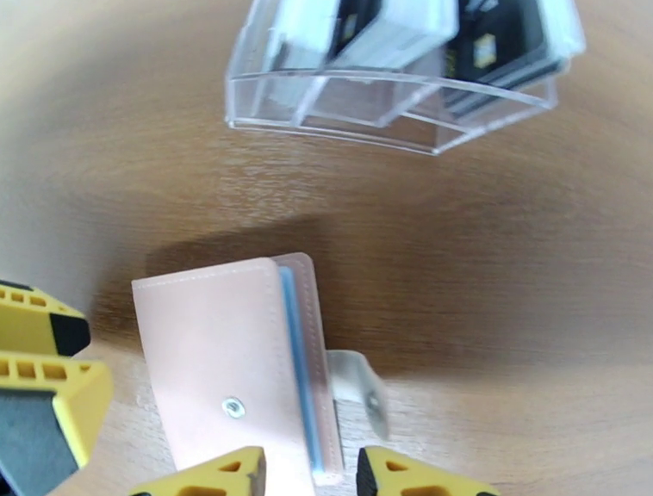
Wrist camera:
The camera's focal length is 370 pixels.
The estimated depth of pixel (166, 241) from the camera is 0.16 metres.
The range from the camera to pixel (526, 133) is 0.14 metres.
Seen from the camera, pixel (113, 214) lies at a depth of 0.16 metres.
